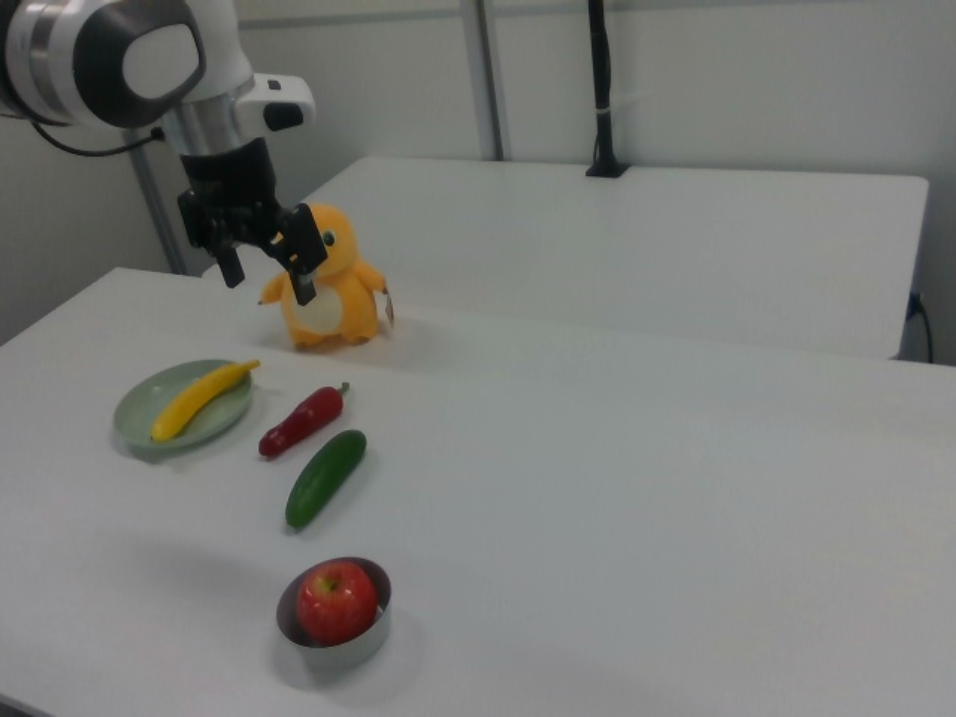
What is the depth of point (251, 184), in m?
0.800
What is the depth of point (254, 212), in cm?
82.5
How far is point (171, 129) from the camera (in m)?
0.759
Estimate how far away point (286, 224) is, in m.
0.809
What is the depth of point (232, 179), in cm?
78.9
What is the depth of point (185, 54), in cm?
68.0
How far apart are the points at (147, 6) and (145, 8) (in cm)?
0.2
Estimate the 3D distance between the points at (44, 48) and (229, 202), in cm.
20.0
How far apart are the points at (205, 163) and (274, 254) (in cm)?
10.3
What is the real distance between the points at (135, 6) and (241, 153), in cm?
16.2
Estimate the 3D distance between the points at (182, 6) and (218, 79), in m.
0.067
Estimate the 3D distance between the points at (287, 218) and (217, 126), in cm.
9.9
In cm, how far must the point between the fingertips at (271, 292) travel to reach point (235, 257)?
5.2
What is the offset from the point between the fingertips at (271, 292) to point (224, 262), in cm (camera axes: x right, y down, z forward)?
-4.5, -2.9, -0.4
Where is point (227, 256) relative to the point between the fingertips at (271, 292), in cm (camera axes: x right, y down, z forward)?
-4.3, -3.6, -0.2
